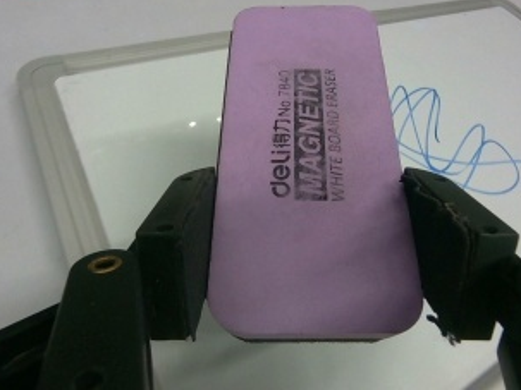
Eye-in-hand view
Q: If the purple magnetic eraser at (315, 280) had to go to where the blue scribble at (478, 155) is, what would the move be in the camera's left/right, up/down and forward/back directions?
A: right 12.2 cm, up 3.9 cm and forward 15.4 cm
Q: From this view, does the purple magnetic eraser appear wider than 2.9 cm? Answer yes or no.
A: yes
